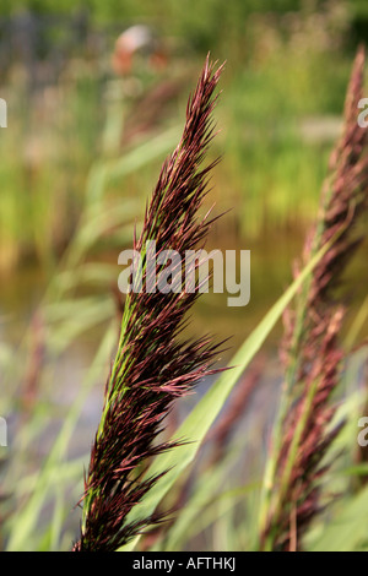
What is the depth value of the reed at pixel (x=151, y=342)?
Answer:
63.1 cm
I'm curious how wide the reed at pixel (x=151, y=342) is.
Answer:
4.2 cm
